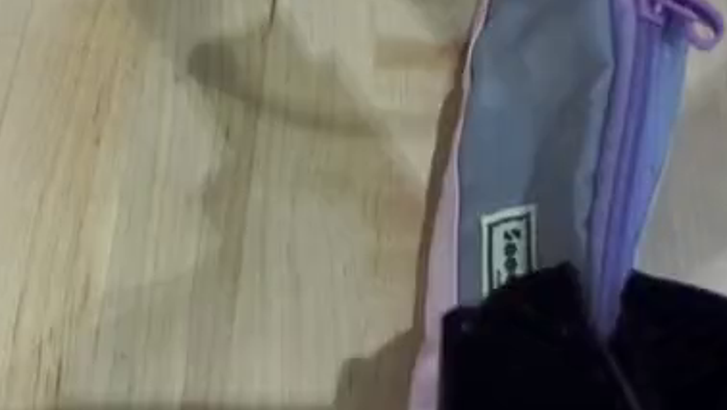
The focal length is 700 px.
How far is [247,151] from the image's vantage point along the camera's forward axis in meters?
0.283

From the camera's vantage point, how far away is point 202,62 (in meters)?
0.294

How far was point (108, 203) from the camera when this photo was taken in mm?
268

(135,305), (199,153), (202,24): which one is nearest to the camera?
(135,305)

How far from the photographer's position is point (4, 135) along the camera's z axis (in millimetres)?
272

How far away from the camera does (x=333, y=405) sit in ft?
0.831

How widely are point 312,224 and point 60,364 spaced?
100 millimetres

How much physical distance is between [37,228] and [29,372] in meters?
0.051

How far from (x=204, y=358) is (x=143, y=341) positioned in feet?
0.072

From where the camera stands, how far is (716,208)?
30.5cm

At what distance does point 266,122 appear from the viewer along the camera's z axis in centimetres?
28.9

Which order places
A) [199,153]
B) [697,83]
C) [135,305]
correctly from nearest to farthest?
[135,305]
[199,153]
[697,83]

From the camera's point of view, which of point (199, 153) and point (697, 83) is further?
point (697, 83)

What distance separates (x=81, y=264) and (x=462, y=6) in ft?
0.639

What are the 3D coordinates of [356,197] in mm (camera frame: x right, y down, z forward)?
(-2, -3, 283)

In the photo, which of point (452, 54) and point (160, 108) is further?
point (452, 54)

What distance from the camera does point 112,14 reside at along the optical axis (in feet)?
0.970

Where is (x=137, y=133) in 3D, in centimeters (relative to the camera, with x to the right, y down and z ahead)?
(-8.6, -2.7, 27.9)

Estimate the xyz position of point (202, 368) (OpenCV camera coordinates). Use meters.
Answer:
(-0.056, 0.058, 0.252)

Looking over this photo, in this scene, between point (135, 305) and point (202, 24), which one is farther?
point (202, 24)

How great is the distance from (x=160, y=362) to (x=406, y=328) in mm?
89

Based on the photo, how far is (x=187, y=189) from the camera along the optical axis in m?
0.274
